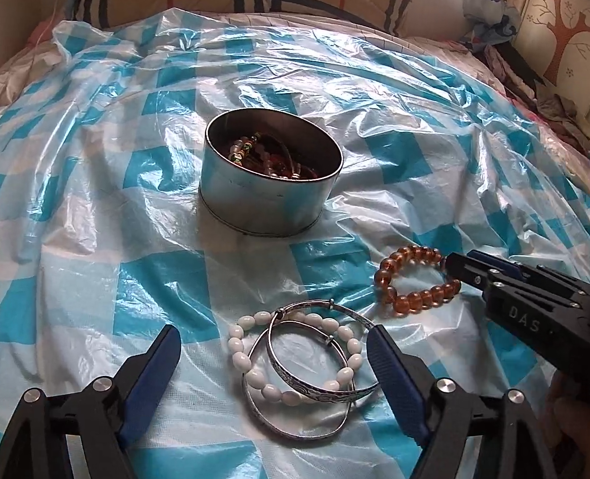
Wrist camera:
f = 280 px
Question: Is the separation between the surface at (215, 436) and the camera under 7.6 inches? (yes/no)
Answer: Yes

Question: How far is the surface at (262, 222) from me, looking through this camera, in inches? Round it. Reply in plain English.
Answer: Seen from the camera, the surface at (262, 222) lies at a depth of 7 inches.

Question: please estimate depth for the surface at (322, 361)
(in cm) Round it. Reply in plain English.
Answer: The z-distance from the camera to the surface at (322, 361) is 14 centimetres.

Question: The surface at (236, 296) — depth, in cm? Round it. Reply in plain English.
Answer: The distance between the lens and the surface at (236, 296) is 15 centimetres.

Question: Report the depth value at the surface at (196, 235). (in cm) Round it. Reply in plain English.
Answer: The camera is separated from the surface at (196, 235) by 17 centimetres.

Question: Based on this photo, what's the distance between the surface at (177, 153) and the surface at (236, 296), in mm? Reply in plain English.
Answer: A string stretched from the surface at (177, 153) to the surface at (236, 296) would measure 138 millimetres.

